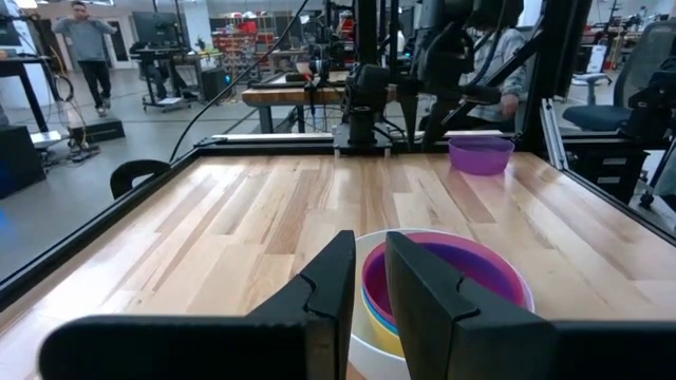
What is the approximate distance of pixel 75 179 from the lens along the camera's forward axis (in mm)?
3056

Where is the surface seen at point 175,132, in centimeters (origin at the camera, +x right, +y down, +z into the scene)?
(-187.8, -69.4, 387.3)

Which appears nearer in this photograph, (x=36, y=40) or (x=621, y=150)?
(x=621, y=150)

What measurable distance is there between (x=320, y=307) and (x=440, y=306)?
0.02 meters

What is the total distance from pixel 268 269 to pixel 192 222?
18.5 centimetres

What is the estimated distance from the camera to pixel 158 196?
1.985 feet

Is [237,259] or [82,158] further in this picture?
[82,158]

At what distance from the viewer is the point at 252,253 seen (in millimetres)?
431

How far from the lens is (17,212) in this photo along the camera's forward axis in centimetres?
250.9

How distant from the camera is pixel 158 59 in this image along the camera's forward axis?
4.37 meters

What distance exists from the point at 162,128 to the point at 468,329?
4.65 meters

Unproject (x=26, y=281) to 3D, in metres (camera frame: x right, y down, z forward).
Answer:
(-0.352, 0.099, 0.379)

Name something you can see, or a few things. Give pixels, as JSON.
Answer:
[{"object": "pink-red bowl", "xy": [455, 261]}]

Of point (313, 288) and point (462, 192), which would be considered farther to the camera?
point (462, 192)

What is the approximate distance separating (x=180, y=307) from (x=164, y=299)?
26 millimetres

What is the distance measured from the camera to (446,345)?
0.06m

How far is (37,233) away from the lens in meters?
2.21

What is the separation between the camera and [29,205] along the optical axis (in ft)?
8.58
